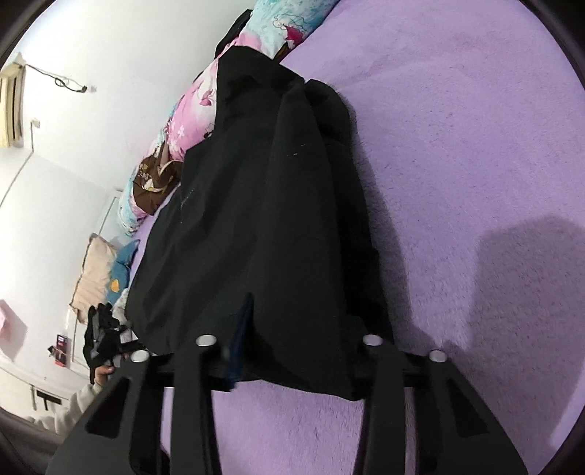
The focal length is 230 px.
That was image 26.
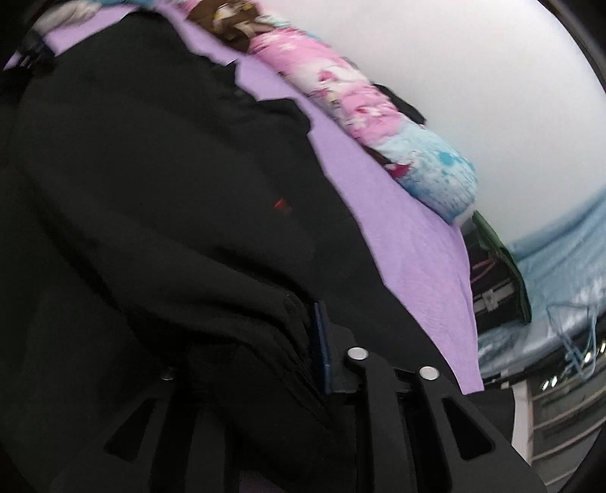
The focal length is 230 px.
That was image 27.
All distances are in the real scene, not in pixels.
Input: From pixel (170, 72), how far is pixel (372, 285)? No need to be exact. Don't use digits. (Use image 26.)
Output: one hundred thirty centimetres
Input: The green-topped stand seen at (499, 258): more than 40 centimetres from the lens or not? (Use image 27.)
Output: yes
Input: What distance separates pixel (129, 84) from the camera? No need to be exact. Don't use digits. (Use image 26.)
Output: seventy-eight centimetres
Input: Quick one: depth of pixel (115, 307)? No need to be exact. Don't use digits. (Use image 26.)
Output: sixty-nine centimetres
